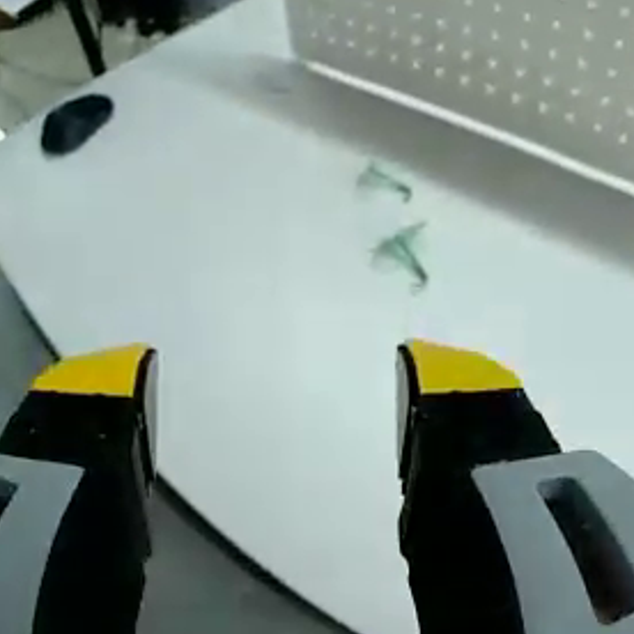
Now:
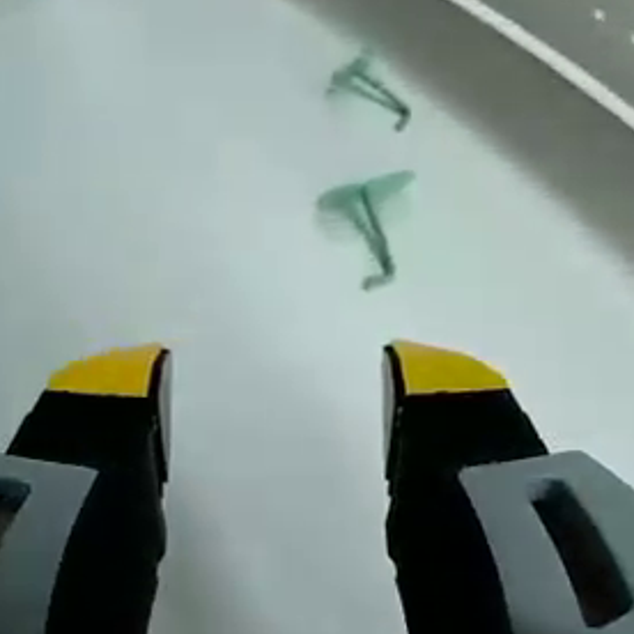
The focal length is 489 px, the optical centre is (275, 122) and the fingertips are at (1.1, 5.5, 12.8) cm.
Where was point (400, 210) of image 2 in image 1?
[422, 245]
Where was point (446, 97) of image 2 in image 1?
[444, 181]
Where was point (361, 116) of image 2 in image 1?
[383, 198]
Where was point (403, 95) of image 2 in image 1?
[407, 181]
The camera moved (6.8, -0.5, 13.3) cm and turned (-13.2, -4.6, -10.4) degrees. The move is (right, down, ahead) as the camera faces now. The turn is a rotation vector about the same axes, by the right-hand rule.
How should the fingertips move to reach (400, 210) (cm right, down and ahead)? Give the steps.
Match in image 1: (422, 245)
Lens distortion: too large to triangulate
Estimated depth: about 20.7 cm
Right of the camera: about 5.4 cm
Down from the camera: about 3.9 cm
Offset = (right, down, depth) - fingertips = (5.4, 3.9, 20.7) - (1.1, 5.5, 12.8) = (4.3, -1.6, 7.9) cm
Between the fingers? no
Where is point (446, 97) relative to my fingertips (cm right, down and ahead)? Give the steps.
Match in image 1: (444, 181)
Lens distortion: too large to triangulate
Estimated depth: about 25.1 cm
Right of the camera: about 9.2 cm
Down from the camera: about -1.3 cm
Offset = (right, down, depth) - fingertips = (9.2, -1.3, 25.1) - (1.1, 5.5, 12.8) = (8.1, -6.8, 12.3) cm
Between the fingers? no
